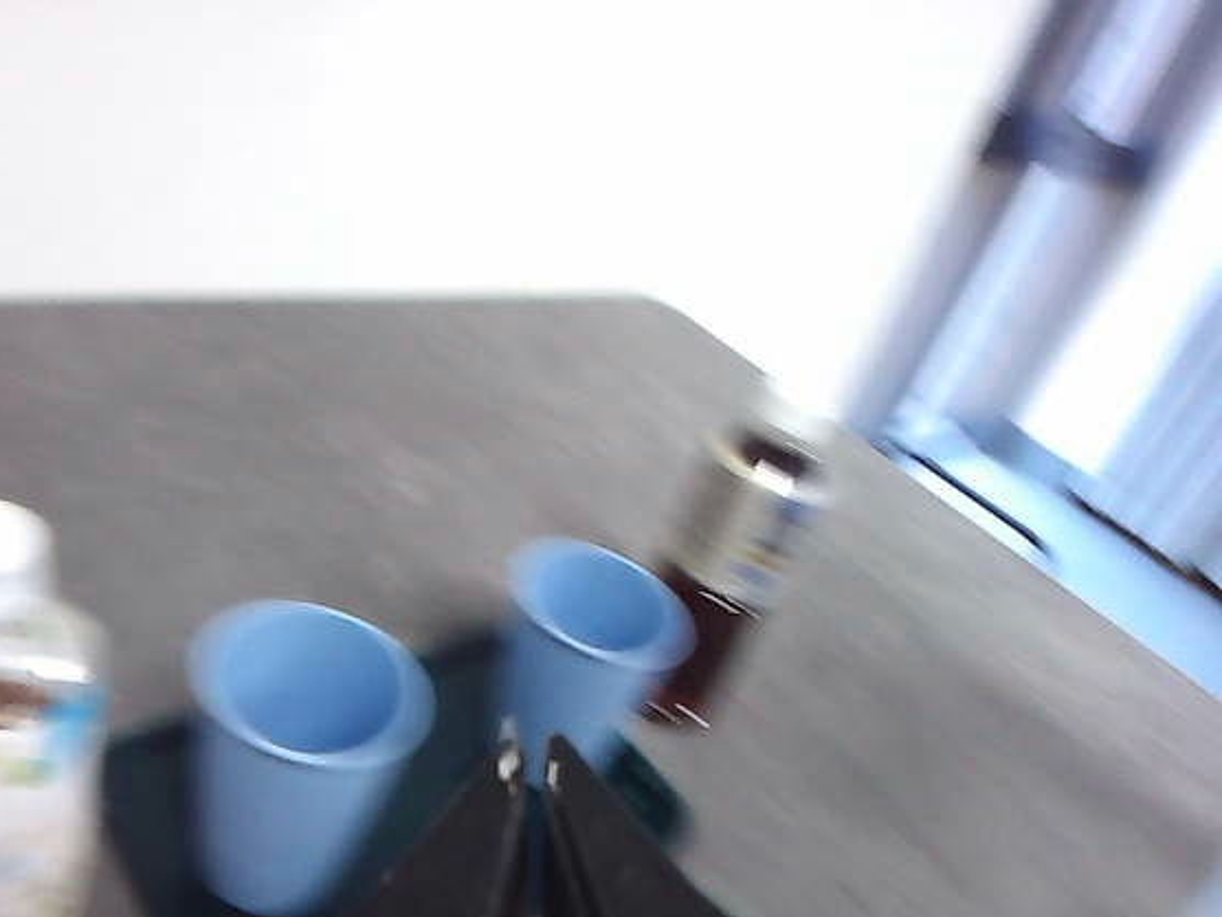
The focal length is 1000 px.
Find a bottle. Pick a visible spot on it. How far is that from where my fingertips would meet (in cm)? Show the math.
Where the fingertips would meet: pixel (543, 769), depth ~ 12.3 cm
Bottle: pixel (761, 489), depth ~ 49.8 cm
Ahead = object depth - fingertip depth = 49.8 - 12.3 = 37.5 cm
Right of the fingertips ~ 11.2 cm
Down from the fingertips ~ -5.0 cm
Distance = sqrt(ahead**2 + right**2 + down**2) = sqrt(37.5**2 + 11.2**2 + (-5.0)**2) = 39.5 cm
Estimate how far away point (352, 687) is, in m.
0.422
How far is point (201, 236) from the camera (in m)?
0.812
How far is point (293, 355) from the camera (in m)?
0.815
